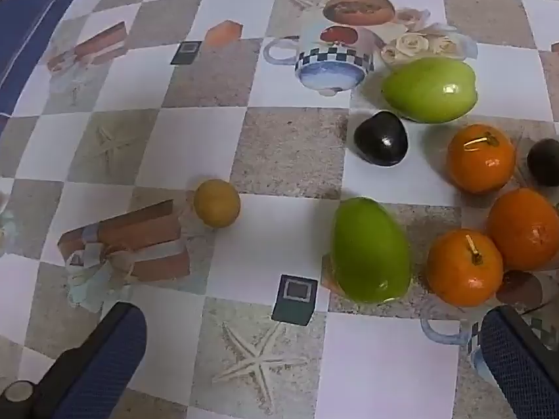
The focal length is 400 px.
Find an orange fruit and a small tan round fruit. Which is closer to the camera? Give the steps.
Orange fruit: at (523, 224), depth ≈ 16.4 cm
Small tan round fruit: at (217, 203), depth ≈ 20.5 cm
Depths: 16.4 < 20.5
Closer: orange fruit
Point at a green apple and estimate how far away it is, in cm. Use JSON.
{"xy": [428, 87], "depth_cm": 20.3}
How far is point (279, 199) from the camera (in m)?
0.222
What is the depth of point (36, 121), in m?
0.287
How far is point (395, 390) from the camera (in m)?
0.171
